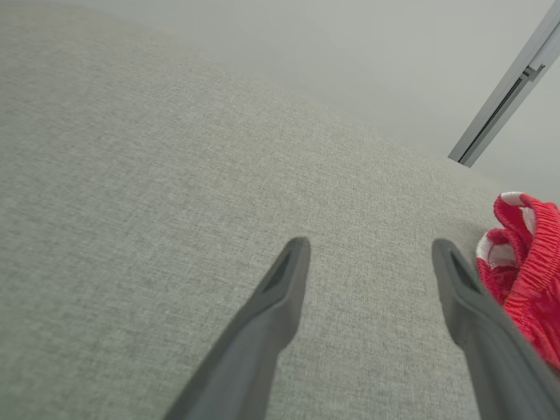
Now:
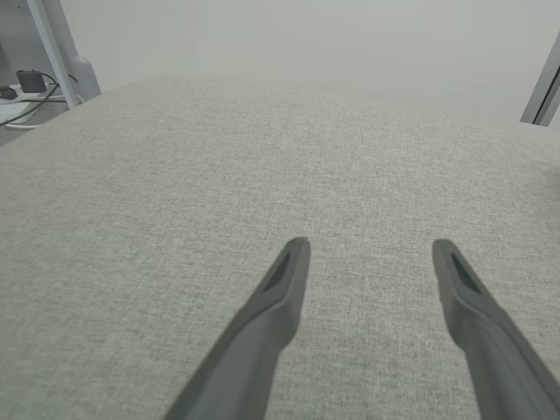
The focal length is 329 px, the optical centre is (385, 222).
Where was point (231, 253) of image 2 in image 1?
[77, 229]
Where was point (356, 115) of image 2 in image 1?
[284, 107]
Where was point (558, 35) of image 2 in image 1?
[497, 85]
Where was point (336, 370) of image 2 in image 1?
[168, 388]
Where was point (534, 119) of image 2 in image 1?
[462, 156]
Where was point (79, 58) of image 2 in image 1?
out of view
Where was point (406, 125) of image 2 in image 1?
[334, 132]
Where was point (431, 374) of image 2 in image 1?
[279, 404]
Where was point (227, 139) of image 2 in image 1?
[122, 94]
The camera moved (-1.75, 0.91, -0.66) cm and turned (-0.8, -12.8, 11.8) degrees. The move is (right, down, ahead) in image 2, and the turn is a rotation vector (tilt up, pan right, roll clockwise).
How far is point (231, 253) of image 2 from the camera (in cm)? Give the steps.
Match in image 1: (77, 229)
Lens distortion: too large to triangulate
Depth by eye ~ 17.5 cm
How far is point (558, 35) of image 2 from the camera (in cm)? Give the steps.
Match in image 1: (497, 85)
Lens distortion: small
Without the rotation = (497, 85) rotated by (0.8, 12.8, -11.8) degrees = (552, 35)
Disparity in x = 552 - 558 = -6 px, too small to triangulate
Depth by eye ~ 60.6 cm
